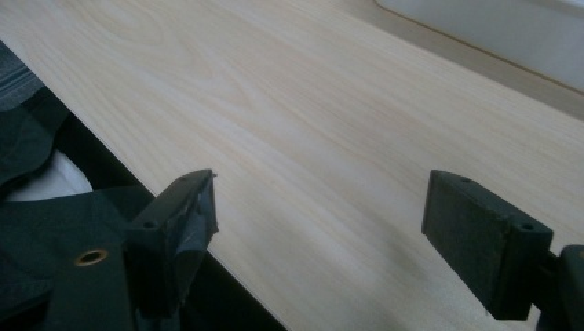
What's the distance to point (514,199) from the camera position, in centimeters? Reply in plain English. The range from the camera to point (514,199) is 12.8 cm.
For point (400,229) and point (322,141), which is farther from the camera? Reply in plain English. Given point (400,229) and point (322,141), the farther one from the lens is point (322,141).
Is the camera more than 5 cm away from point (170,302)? Yes.
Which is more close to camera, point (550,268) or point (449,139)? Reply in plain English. Of the two, point (550,268) and point (449,139), the one nearest the camera is point (550,268).
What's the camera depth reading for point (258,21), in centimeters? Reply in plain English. The range from the camera to point (258,21) is 19.2 cm.
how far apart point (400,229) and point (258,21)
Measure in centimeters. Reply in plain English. Measured in 3D, the distance from point (400,229) to point (258,21) is 15.2 cm.
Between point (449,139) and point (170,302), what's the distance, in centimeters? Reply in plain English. The straight-line distance between point (449,139) and point (170,302) is 13.6 cm.
